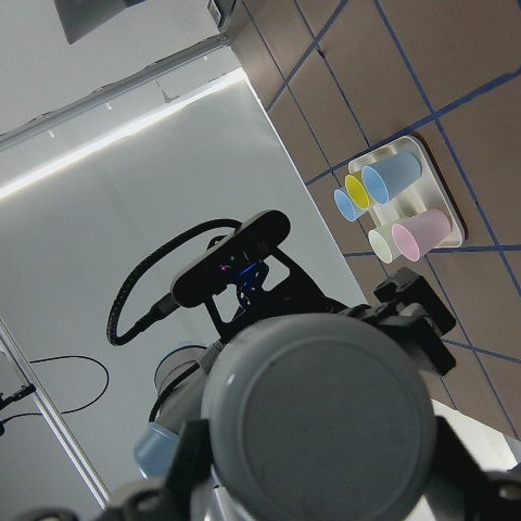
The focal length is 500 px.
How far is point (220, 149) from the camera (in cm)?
229.7
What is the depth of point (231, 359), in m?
0.149
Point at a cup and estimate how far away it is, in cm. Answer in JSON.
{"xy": [418, 233], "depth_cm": 87.7}
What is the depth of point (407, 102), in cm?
83.1
